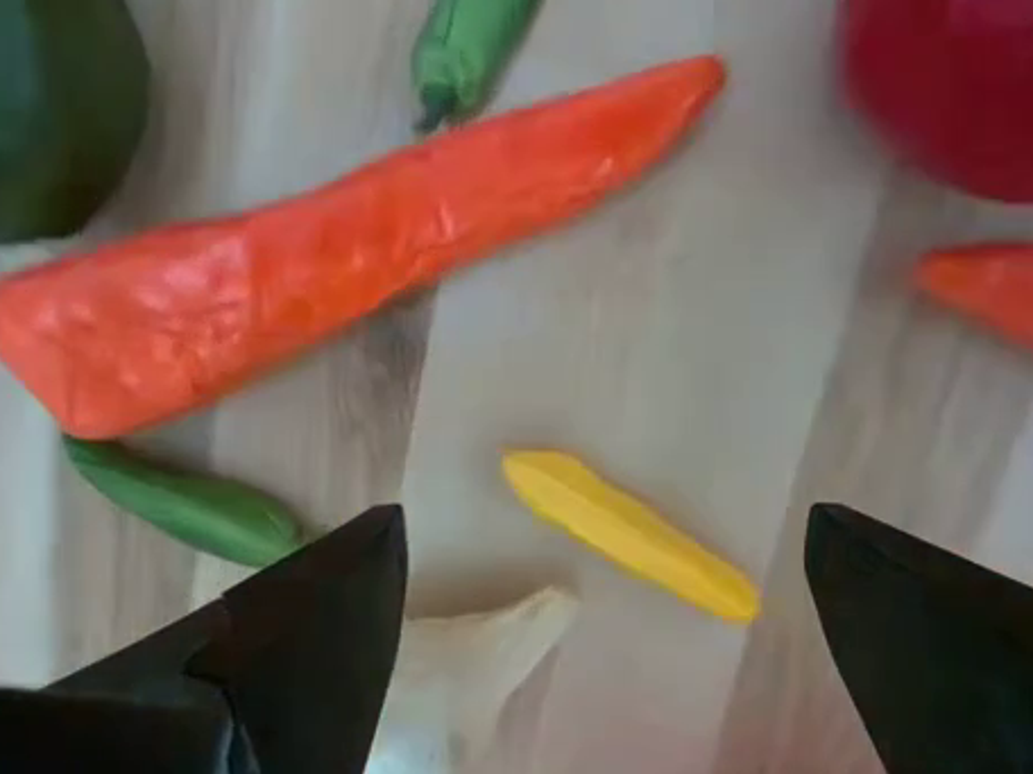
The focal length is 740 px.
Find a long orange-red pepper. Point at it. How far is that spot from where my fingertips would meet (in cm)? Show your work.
Where the fingertips would meet: pixel (607, 543), depth ≈ 11.0 cm
Long orange-red pepper: pixel (352, 238), depth ≈ 13.4 cm
Forward = object depth - fingertip depth = 13.4 - 11.0 = 2.4 cm
Right of the fingertips ≈ -4.4 cm
Down from the fingertips ≈ -5.1 cm
Distance = √(forward² + right² + down²) = √(2.4² + (-4.4)² + (-5.1)²) = 7.2 cm
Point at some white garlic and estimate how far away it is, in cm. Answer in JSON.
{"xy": [465, 657], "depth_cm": 15.9}
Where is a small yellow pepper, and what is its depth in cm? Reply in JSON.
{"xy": [626, 537], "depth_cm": 15.8}
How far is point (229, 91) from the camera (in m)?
0.151
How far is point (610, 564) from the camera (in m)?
0.171
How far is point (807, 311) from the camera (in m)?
0.159
